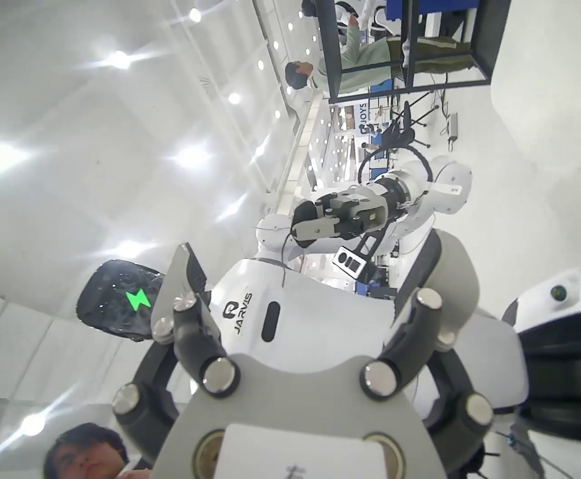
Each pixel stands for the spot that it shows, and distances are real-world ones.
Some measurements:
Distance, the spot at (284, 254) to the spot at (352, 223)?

30.9 cm.

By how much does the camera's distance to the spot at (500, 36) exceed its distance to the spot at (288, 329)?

34.2 cm.

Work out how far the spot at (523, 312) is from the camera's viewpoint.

69.9 cm.

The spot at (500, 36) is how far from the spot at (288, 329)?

123.3 cm.

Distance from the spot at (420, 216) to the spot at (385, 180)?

9.6 cm.

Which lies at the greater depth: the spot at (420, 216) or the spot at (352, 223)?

The spot at (420, 216).

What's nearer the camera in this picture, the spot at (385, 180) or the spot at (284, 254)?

The spot at (385, 180).

